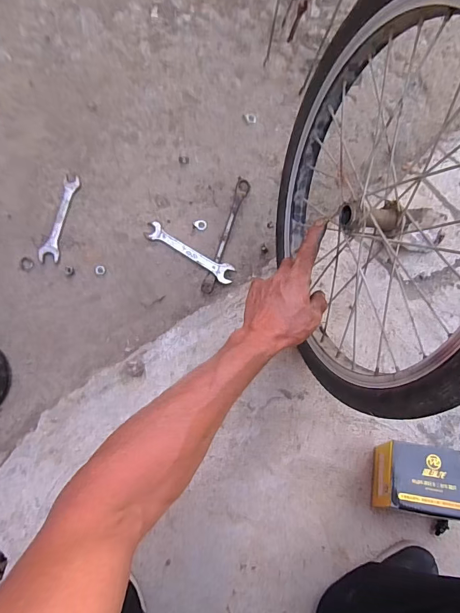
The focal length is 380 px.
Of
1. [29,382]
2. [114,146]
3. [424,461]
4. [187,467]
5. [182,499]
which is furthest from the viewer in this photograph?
[114,146]

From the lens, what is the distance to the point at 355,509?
558 millimetres

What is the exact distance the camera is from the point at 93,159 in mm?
778

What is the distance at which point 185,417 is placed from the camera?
0.359 metres

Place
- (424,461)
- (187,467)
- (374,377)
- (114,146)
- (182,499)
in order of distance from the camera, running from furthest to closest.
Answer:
(114,146) > (182,499) > (424,461) > (374,377) > (187,467)

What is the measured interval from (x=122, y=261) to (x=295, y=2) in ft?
2.003

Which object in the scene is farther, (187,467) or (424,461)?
(424,461)

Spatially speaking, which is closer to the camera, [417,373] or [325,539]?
[417,373]

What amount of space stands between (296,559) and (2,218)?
76.2cm

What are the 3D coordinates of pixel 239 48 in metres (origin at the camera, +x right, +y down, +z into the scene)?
(0.027, -0.493, 0.838)

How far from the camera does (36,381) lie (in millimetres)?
688

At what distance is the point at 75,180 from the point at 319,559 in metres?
0.770

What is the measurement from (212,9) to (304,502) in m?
0.939

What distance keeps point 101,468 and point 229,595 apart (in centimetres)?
38.0

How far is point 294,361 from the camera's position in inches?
25.42

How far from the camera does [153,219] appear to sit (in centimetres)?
75.7

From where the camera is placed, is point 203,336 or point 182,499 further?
point 203,336

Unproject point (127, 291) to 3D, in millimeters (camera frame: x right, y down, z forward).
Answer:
(-181, -19, 730)

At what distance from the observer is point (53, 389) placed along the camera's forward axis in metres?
0.686

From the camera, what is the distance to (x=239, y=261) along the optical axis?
74.4 centimetres

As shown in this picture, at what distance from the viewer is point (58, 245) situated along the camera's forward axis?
0.739m

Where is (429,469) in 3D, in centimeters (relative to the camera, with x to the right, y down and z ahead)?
(28.8, 23.5, 49.4)

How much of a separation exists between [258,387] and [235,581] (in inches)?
11.89
